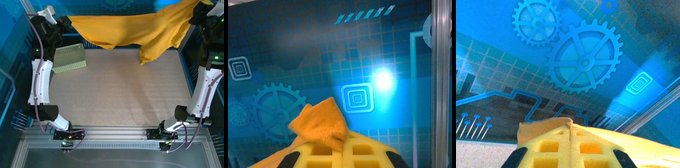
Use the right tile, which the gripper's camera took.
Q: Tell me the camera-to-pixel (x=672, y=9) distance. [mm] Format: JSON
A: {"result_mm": 438}
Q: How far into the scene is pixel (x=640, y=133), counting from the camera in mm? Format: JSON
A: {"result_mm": 839}
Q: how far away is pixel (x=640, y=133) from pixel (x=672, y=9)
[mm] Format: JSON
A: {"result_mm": 687}
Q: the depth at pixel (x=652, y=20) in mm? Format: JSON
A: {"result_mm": 444}
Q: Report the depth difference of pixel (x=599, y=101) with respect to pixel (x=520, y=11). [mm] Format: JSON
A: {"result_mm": 314}
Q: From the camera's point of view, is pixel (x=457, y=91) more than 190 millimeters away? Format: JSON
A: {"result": true}
